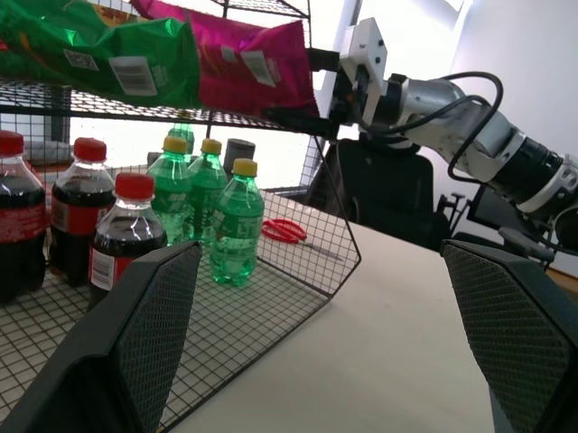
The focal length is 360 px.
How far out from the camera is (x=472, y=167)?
0.36 metres

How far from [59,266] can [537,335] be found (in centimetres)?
41.4

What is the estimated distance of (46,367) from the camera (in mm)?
55

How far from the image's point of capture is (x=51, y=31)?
0.20 meters

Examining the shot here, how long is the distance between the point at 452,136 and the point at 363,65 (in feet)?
0.36

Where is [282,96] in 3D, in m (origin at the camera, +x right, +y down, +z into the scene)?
(-0.005, -0.097, 0.285)

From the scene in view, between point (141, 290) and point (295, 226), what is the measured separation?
63.0 centimetres

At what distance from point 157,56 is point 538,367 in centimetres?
23.6

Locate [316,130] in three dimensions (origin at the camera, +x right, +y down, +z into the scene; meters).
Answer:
(0.027, -0.081, 0.333)

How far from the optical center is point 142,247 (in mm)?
284

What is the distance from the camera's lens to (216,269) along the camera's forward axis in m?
0.44

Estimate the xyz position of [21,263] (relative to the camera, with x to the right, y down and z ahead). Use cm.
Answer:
(-24.3, 4.3, 31.9)

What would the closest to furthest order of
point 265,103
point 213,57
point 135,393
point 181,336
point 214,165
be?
point 135,393
point 181,336
point 213,57
point 265,103
point 214,165

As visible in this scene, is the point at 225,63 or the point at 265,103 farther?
the point at 265,103

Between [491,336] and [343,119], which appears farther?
[343,119]

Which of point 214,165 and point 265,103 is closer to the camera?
point 265,103

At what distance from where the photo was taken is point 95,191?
347mm

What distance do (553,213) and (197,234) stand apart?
42.7 centimetres

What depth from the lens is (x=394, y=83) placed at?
34.3 centimetres

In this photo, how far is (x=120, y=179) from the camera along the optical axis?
27.9cm

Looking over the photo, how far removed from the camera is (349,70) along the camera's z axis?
33.5cm

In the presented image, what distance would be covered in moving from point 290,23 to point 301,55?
0.079 feet

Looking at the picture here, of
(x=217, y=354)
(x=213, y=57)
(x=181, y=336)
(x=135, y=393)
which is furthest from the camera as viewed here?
(x=217, y=354)
